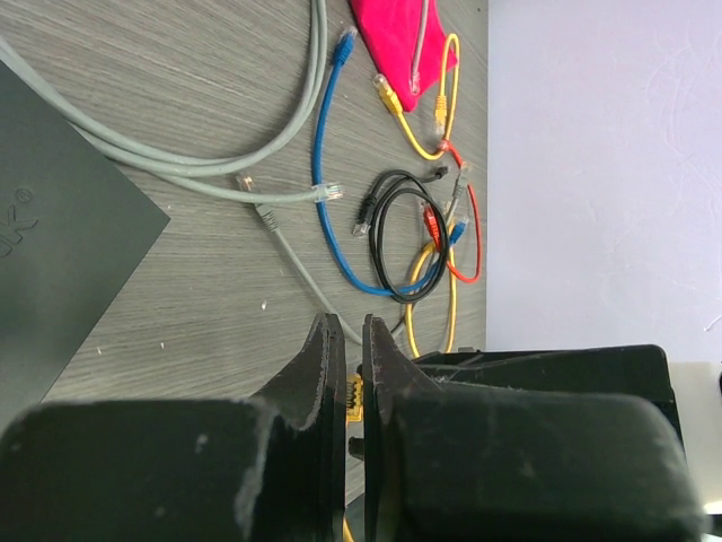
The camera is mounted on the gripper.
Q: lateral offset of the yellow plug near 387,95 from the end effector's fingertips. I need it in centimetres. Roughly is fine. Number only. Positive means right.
3
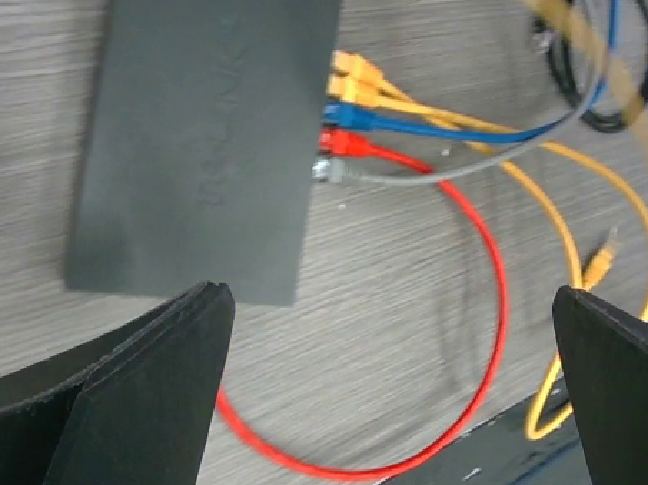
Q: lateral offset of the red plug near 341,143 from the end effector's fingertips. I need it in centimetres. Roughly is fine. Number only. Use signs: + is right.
-3
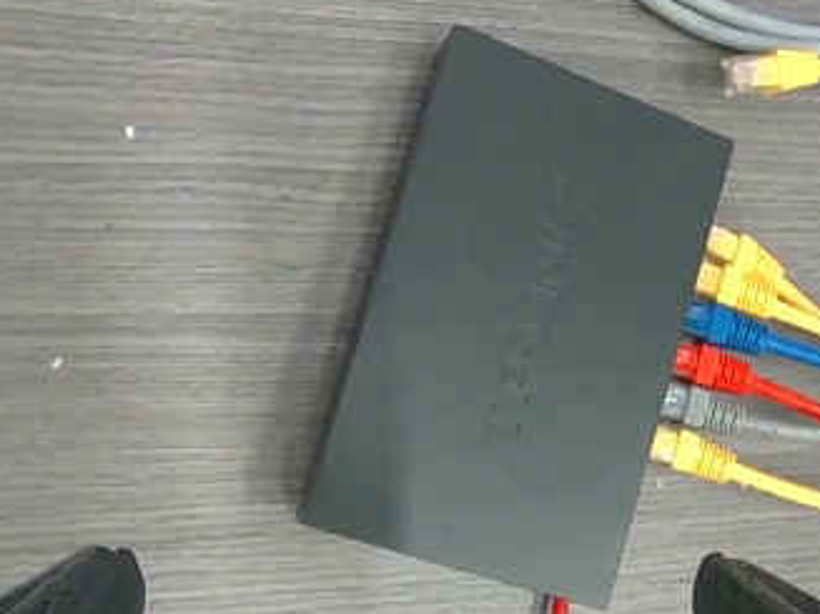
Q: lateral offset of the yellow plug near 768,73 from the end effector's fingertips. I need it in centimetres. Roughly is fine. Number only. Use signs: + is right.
11
